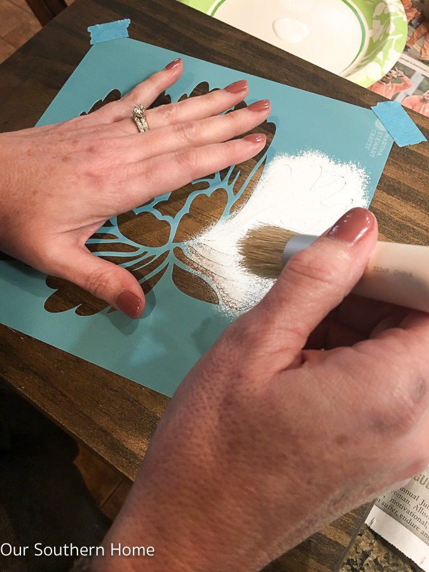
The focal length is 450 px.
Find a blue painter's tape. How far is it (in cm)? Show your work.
Location: (109, 30)
Endpoints: (91, 35), (129, 25)
Size in the image = √((129 − 91)² + (35 − 25)²) = 39 px
True size ≈ 2.7 cm
Distance = focal length × true size / size in the image = 450 × 2.7 / 39 = 31.2 cm
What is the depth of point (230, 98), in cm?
27.4
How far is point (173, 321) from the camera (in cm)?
23.3
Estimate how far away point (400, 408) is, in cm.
15.0
